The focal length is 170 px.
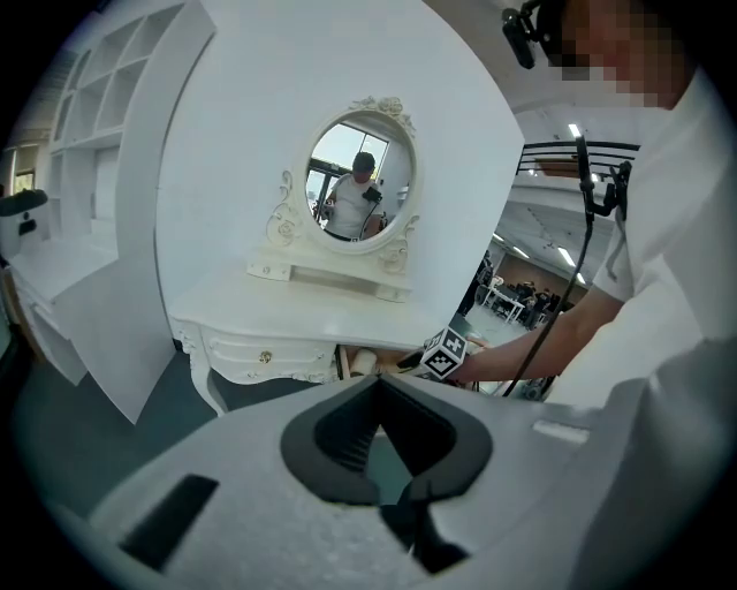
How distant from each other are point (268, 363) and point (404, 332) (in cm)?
47.3

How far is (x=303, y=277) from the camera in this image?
0.755 m

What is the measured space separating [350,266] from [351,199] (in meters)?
0.309

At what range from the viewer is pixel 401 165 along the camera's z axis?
703 mm

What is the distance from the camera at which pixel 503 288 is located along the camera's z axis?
16.129 feet

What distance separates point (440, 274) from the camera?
3.365 feet

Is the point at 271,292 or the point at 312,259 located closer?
the point at 271,292

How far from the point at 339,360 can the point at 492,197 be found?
1.228 meters

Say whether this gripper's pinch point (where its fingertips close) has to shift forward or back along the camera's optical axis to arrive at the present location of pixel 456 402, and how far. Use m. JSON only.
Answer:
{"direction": "back", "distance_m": 0.045}

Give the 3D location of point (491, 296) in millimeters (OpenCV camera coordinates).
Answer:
(3851, 91, 5007)

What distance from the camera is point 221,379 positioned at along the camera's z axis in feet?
2.489

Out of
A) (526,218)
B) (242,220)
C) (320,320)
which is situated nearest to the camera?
(320,320)

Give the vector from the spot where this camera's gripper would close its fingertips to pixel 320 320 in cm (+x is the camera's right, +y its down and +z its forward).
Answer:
(-17.1, 3.2, 42.2)

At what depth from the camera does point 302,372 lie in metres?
0.532

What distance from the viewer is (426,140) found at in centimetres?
63.3

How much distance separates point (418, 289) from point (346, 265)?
0.479 metres

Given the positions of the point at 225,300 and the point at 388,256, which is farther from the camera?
the point at 388,256

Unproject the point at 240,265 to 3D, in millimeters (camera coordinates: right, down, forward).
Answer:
(-578, -124, 648)

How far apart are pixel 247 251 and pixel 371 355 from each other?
684 millimetres

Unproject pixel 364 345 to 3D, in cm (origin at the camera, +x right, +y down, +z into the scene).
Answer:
(-2.5, 16.0, 52.9)

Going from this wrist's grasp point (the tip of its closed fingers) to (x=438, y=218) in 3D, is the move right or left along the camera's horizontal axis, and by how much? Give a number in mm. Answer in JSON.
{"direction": "right", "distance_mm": 340}

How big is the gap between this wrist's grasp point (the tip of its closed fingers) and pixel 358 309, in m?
0.567

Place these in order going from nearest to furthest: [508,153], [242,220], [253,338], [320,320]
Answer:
[253,338] < [320,320] < [242,220] < [508,153]

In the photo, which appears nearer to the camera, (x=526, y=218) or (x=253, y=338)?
(x=253, y=338)

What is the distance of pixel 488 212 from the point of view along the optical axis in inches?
36.22

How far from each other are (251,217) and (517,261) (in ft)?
22.531

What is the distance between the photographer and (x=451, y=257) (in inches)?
39.07
